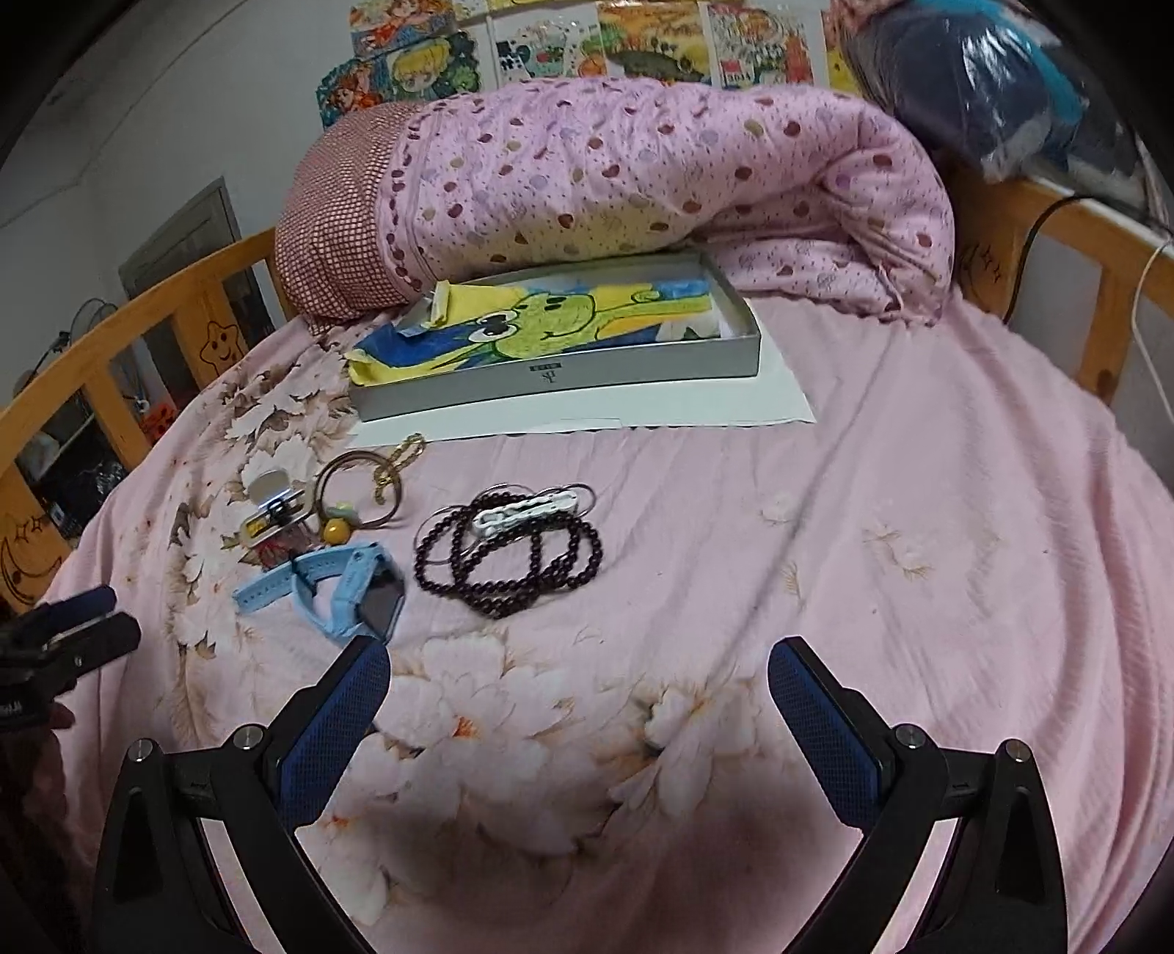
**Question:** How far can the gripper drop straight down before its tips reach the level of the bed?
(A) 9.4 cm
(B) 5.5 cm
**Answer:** B

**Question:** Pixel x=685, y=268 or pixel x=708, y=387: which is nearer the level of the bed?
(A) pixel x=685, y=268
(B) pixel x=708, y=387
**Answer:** B

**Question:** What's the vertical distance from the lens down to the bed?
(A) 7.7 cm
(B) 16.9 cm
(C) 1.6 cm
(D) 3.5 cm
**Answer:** B

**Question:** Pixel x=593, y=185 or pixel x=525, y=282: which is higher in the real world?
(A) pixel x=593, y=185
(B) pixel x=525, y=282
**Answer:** A

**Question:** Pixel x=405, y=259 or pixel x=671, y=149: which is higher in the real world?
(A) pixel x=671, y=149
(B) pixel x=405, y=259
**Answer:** A

